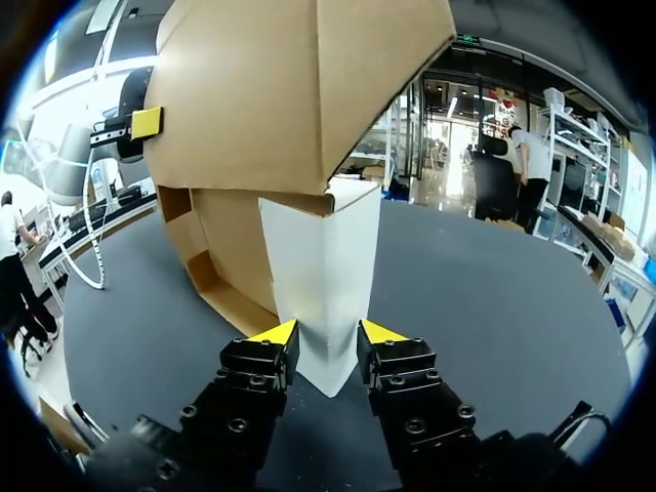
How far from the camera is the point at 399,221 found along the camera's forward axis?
1.322 feet

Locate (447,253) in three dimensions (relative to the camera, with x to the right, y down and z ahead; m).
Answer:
(0.179, 0.011, 0.296)

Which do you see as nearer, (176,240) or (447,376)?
(447,376)

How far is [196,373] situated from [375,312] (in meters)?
0.176

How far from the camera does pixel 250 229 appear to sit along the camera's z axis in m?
0.162

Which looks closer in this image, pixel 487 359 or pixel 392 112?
pixel 487 359

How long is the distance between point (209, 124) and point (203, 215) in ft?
0.478

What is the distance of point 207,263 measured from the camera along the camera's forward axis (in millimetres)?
228

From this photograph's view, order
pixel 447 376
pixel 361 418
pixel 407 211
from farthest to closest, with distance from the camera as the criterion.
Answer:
pixel 407 211 > pixel 447 376 > pixel 361 418

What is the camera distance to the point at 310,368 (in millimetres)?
126

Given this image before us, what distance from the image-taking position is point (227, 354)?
7.3cm

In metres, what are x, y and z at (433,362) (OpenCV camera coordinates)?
(0.042, 0.048, 0.072)

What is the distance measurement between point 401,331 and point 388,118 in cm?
248.0

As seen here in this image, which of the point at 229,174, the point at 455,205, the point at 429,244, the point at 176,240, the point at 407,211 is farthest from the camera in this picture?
the point at 455,205

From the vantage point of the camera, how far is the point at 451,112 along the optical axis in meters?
3.366

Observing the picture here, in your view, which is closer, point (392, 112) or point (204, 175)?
point (204, 175)

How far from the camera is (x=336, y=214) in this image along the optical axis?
0.075m

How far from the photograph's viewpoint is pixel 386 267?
0.271 m

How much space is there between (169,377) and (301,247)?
172mm

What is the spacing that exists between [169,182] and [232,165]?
0.328 feet

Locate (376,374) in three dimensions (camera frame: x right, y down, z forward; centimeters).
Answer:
(1.8, 5.1, 7.3)

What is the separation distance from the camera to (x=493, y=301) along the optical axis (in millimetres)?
196

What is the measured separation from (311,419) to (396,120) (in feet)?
8.932
